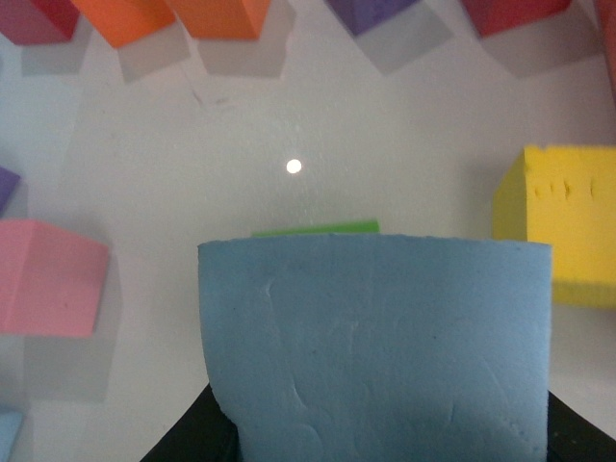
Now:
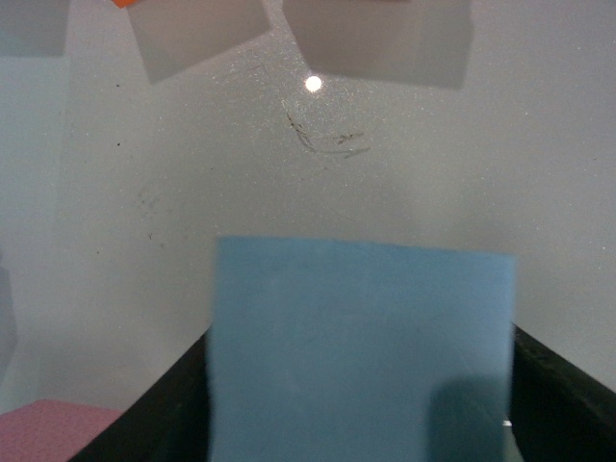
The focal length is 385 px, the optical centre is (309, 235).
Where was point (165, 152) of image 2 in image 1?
[128, 114]
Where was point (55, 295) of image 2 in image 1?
[56, 190]
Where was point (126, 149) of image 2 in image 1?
[108, 115]
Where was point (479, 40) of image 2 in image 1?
[282, 58]
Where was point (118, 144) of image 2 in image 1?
[104, 113]
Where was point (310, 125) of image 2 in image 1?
[202, 97]
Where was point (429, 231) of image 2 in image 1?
[254, 139]
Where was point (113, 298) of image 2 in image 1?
[89, 188]
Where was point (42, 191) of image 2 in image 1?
[57, 138]
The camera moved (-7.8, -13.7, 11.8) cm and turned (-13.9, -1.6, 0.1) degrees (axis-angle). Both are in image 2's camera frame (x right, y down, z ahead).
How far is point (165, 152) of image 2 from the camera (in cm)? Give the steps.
Match in image 1: (128, 114)
Lens distortion: small
With the camera's turn undone = (128, 114) rotated by (13.9, 1.6, -0.1) degrees = (121, 3)
Disparity in y = 3 − 152 = -149 px
Pixels from centre = 3 − 235 = -232 px
Depth = (focal length × move down − pixels from centre × move ahead) / disparity = (385 × (-13.7) − (-232) × 11.8) / (-149) = (-5274.5 − (-2737.6)) / (-149) = -2536.9 / (-149) = 17.0 cm
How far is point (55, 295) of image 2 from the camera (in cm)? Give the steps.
Match in image 1: (56, 190)
Lens distortion: small
With the camera's turn undone = (56, 190) rotated by (13.9, 1.6, -0.1) degrees = (56, 93)
Disparity in y = 93 − 295 = -202 px
Pixels from centre = 93 − 235 = -142 px
Depth = (focal length × move down − pixels from centre × move ahead) / disparity = (385 × (-13.7) − (-142) × 11.8) / (-202) = (-5274.5 − (-1675.6)) / (-202) = -3598.9 / (-202) = 17.8 cm
